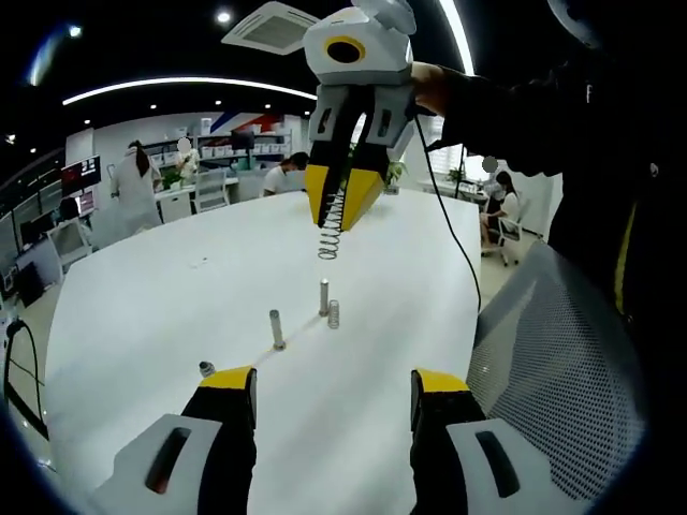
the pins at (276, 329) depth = 10.2 inches
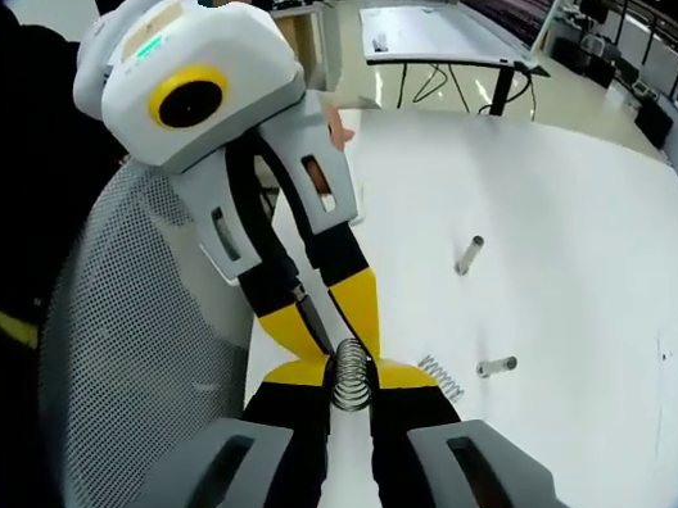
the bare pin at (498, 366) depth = 7.1 inches
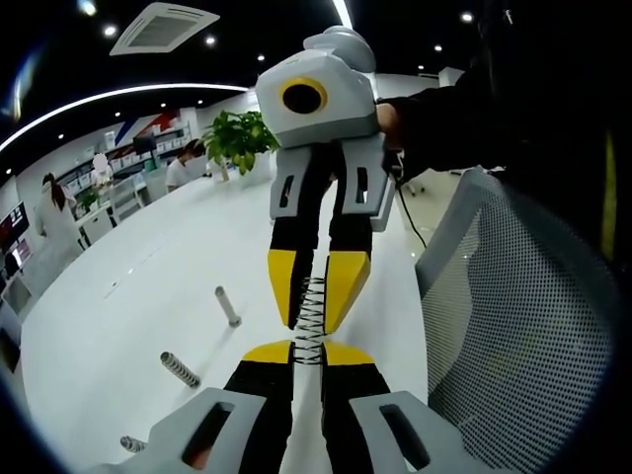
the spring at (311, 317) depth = 4.7 inches
